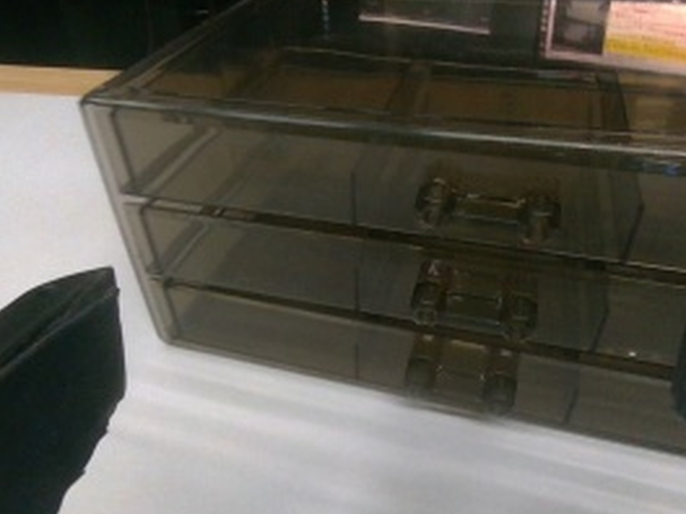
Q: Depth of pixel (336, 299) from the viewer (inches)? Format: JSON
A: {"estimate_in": 7.3}
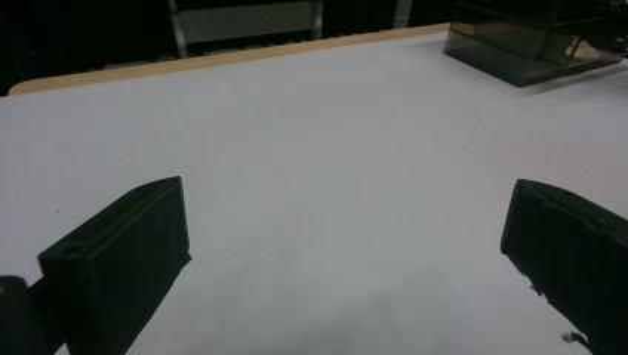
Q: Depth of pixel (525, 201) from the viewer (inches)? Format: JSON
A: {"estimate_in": 3.1}
